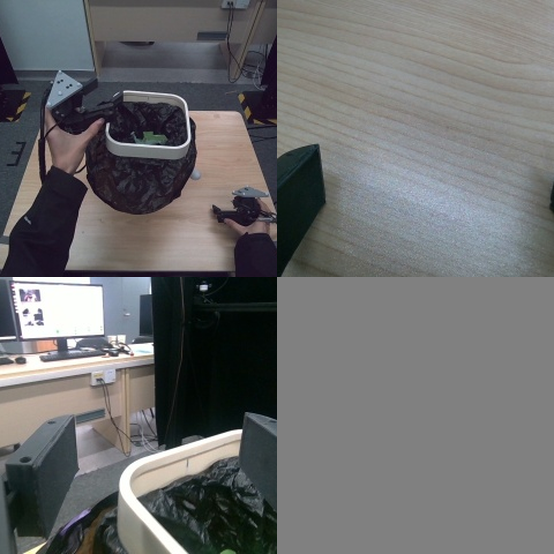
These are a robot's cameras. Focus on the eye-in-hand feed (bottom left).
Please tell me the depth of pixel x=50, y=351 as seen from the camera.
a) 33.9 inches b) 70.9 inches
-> b
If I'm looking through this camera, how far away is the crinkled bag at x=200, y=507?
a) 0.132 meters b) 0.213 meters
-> b
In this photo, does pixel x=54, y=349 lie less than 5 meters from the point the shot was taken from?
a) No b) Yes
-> b
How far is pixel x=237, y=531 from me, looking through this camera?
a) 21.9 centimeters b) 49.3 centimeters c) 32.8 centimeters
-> a
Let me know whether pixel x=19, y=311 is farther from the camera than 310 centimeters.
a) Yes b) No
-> b
